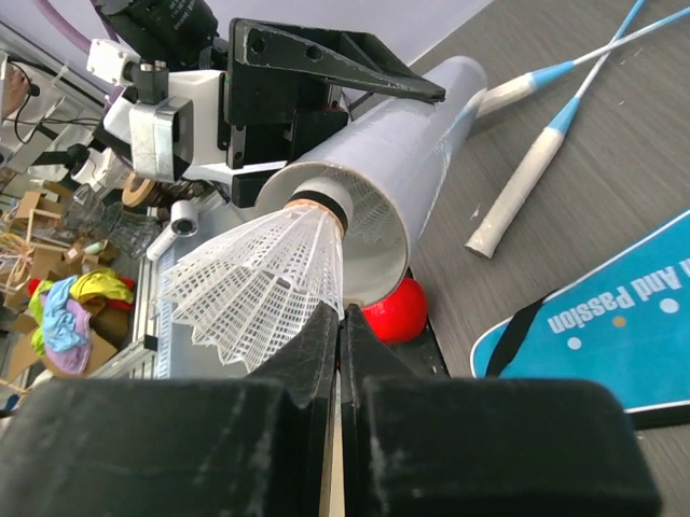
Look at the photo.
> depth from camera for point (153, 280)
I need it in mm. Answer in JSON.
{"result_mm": 886}
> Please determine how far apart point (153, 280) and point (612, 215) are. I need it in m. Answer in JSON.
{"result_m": 0.825}
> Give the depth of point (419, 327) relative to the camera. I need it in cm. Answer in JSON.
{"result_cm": 44.8}
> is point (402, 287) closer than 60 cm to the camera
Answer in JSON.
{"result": true}
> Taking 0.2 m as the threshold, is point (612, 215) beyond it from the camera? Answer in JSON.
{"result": true}
